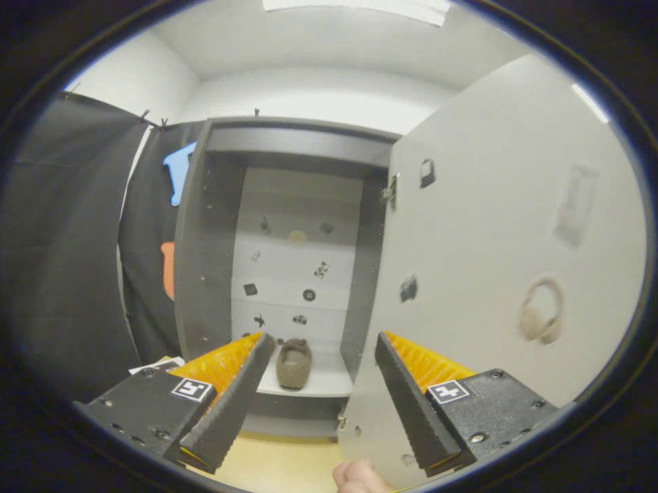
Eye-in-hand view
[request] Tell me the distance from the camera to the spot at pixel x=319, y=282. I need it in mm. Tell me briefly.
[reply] Looks like 629 millimetres.
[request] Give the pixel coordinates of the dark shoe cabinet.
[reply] x=205, y=239
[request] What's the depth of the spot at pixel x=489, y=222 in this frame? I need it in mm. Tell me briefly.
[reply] Somewhere near 147 millimetres.
